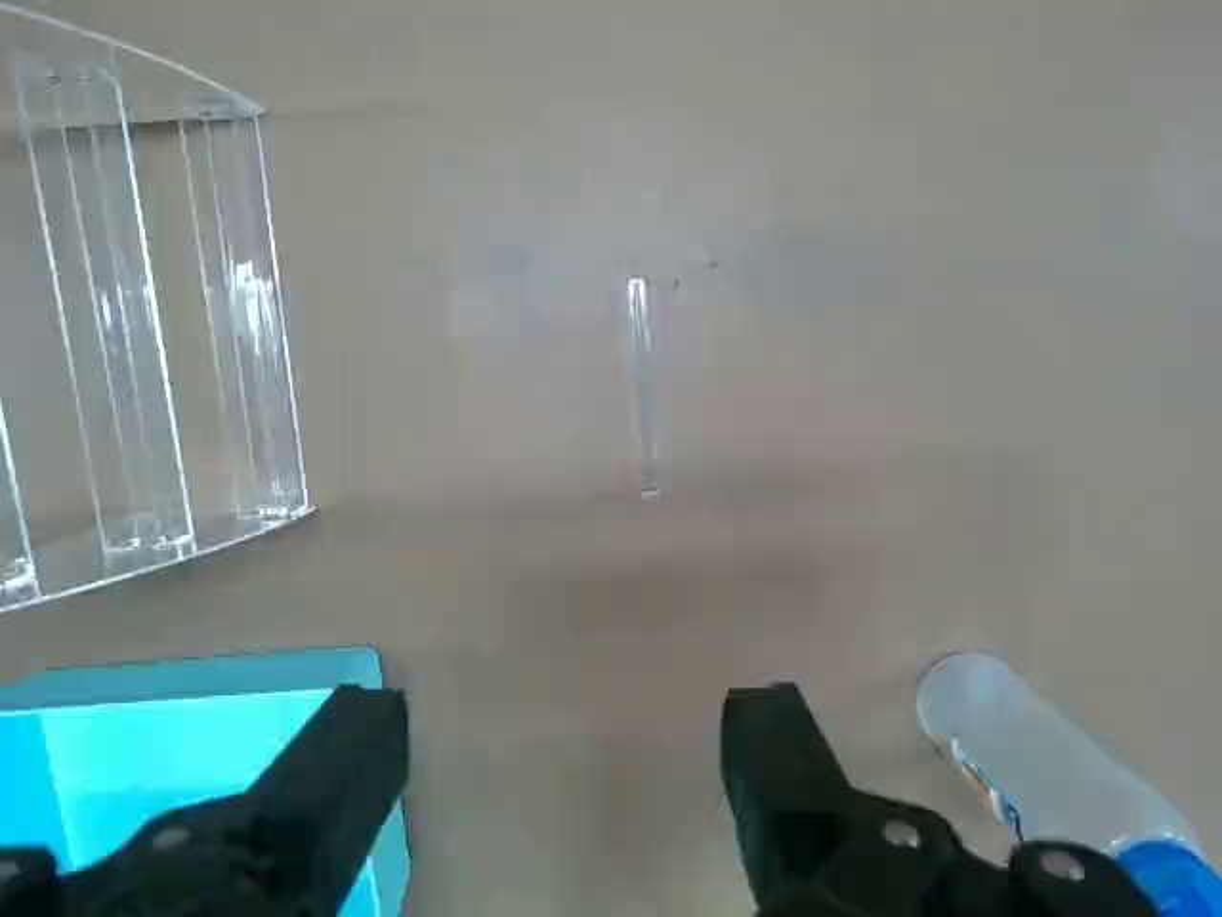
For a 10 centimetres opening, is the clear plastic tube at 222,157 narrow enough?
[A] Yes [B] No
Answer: [A]
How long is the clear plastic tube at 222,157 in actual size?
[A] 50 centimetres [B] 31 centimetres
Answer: [B]
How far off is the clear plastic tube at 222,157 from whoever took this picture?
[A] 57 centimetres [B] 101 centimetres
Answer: [A]
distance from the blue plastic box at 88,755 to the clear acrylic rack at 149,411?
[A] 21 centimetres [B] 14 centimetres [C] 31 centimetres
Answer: [C]
